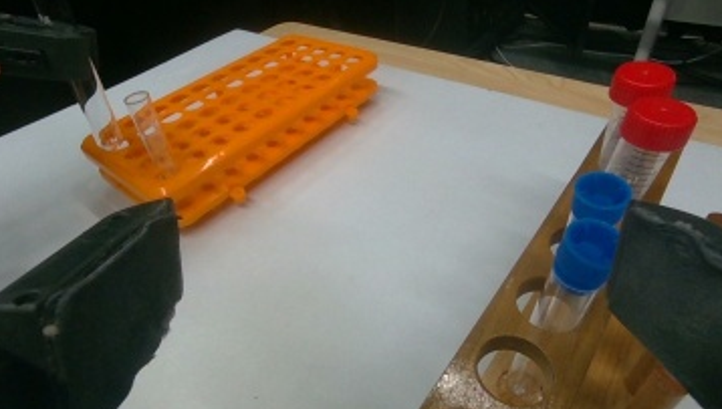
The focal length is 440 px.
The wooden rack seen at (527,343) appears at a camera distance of 14.4 cm.
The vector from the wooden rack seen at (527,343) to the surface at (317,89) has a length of 28.0 cm.
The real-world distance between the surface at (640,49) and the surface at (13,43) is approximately 171.3 cm.
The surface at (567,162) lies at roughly 34.0 cm from the camera.
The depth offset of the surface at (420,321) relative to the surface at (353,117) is -14.7 cm.
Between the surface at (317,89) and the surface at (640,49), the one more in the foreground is the surface at (317,89).
